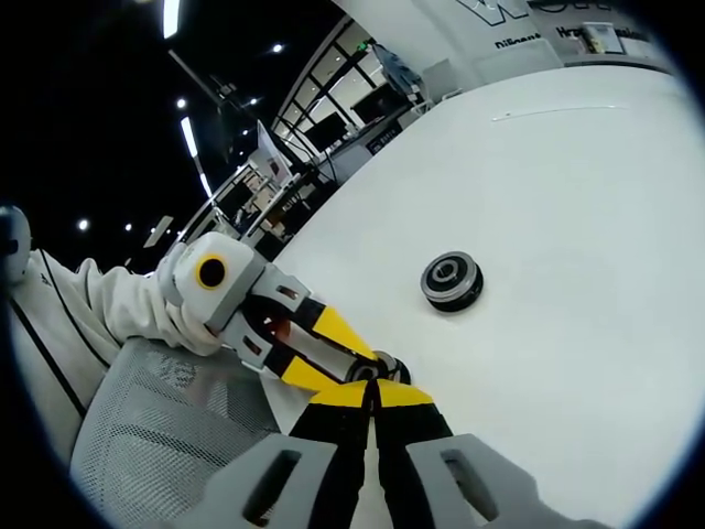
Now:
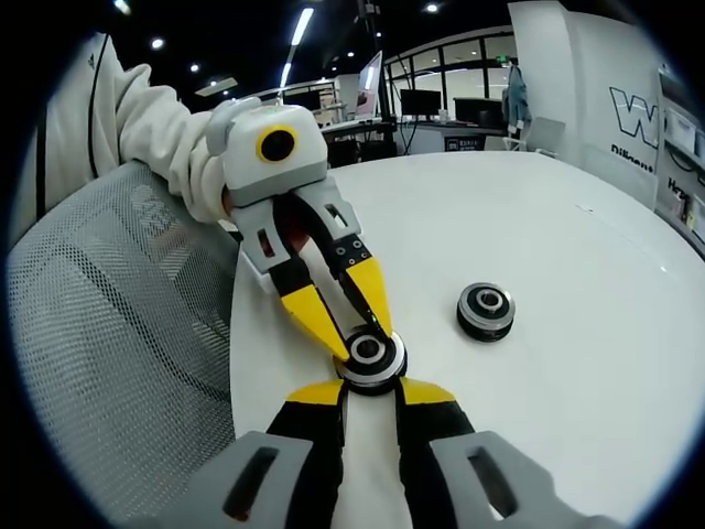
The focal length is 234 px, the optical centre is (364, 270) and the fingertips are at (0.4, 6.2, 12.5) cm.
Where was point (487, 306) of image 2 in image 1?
[446, 278]
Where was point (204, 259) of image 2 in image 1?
[239, 383]
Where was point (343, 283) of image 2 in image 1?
[322, 339]
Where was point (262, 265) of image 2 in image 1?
[258, 362]
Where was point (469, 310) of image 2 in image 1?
[433, 292]
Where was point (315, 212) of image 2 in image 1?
[272, 299]
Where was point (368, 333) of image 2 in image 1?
[361, 365]
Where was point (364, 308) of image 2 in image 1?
[343, 349]
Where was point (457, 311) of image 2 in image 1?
[426, 298]
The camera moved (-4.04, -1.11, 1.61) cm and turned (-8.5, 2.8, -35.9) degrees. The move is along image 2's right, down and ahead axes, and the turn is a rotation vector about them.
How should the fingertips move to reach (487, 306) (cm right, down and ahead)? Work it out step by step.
Same point in image 1: (446, 278)
Lens distortion: too large to triangulate
Depth ≈ 13.5 cm
Right of the camera ≈ 7.9 cm
Down from the camera ≈ 2.4 cm
From the fingertips = (right, down, depth) − fingertips = (7.9, 2.4, 13.5) − (0.4, 6.2, 12.5) = (7.5, -3.8, 1.0) cm
Between the fingers? no
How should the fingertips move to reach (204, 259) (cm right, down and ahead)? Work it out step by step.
Same point in image 1: (239, 383)
Lens distortion: too large to triangulate
Depth ≈ 22.8 cm
Right of the camera ≈ -18.8 cm
Down from the camera ≈ -1.3 cm
From the fingertips = (right, down, depth) − fingertips = (-18.8, -1.3, 22.8) − (0.4, 6.2, 12.5) = (-19.2, -7.5, 10.3) cm
Between the fingers? no
